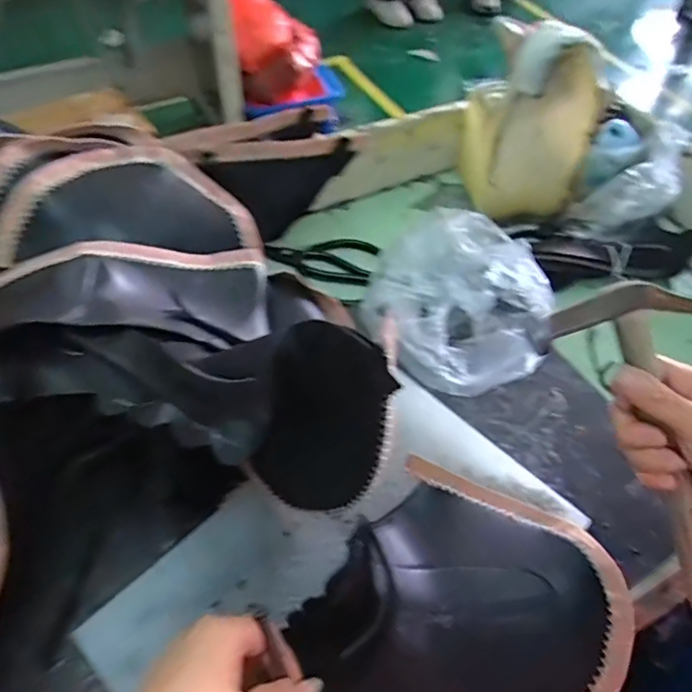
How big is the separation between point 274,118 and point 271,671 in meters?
0.482

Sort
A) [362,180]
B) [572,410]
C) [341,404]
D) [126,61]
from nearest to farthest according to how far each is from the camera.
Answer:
[341,404] → [572,410] → [362,180] → [126,61]

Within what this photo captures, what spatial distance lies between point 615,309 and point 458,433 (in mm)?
153

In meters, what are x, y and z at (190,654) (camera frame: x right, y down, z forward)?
(-0.078, 0.155, 0.281)

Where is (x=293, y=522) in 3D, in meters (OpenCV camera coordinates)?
(-0.037, 0.126, 0.397)

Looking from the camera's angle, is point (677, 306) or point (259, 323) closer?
point (677, 306)

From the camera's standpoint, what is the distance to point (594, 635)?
34.3cm

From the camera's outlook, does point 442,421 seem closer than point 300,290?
Yes

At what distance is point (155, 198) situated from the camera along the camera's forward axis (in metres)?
0.517

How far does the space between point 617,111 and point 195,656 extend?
70.5cm

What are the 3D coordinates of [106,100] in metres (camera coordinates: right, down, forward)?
(-0.533, -0.545, 1.289)

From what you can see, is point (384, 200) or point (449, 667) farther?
point (384, 200)

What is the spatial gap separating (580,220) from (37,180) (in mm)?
552

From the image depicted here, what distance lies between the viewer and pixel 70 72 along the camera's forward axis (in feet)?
5.573

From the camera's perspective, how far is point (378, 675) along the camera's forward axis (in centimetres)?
33.3

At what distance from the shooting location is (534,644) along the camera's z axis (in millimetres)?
346

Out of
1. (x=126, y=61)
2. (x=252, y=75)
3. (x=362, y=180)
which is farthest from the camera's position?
(x=252, y=75)

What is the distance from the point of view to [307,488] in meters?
0.376

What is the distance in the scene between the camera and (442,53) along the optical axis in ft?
8.180

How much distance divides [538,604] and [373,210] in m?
0.477

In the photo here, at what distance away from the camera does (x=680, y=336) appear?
0.579 metres

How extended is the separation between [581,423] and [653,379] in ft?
0.467

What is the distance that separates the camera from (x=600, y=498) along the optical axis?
438 mm
